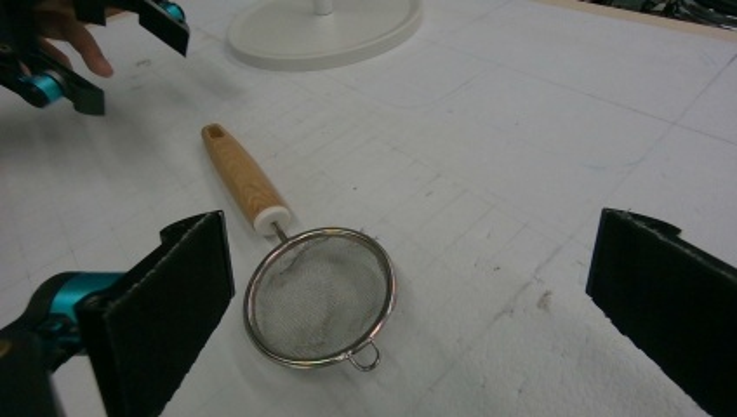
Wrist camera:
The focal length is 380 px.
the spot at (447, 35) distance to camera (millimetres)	352
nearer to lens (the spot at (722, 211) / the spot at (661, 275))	spot at (661, 275)
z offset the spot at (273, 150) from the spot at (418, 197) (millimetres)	46
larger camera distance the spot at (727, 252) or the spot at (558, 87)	spot at (558, 87)
